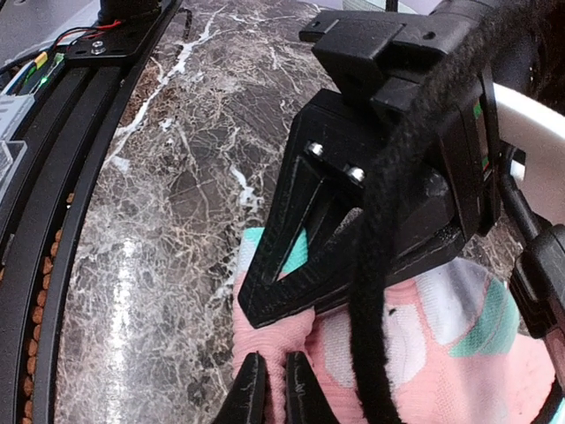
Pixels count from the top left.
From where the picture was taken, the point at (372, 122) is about 0.086 metres away.
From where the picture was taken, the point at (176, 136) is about 0.175 metres away.
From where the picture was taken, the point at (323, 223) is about 0.113 metres away.
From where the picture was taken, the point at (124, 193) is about 0.145 metres away.
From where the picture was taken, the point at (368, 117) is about 0.088 metres away.
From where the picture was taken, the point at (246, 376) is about 0.076 metres away.
